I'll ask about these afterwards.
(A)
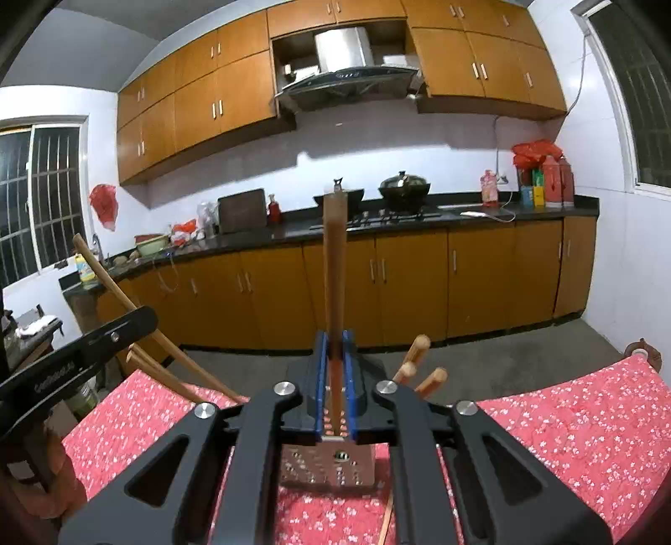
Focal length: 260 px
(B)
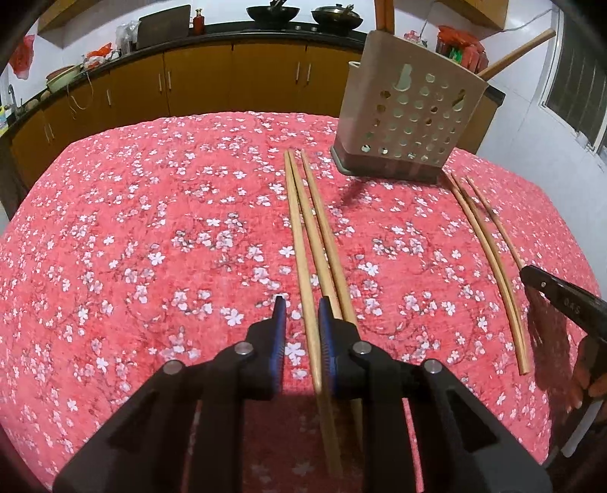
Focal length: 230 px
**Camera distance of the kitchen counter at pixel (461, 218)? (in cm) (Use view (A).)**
Its depth is about 118.3 cm.

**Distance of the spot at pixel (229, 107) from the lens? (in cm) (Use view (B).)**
Approximately 108.4 cm.

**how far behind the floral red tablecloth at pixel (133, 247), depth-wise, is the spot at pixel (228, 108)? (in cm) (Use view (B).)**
Close to 95.0 cm.

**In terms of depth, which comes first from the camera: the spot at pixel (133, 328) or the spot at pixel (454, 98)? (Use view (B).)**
The spot at pixel (133, 328) is in front.

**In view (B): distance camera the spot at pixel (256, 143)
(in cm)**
Maybe 23.7 cm.

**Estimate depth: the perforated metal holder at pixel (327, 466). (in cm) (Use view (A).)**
Maybe 20.5 cm.

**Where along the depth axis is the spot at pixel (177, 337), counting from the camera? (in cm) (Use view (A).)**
About 166.3 cm from the camera.

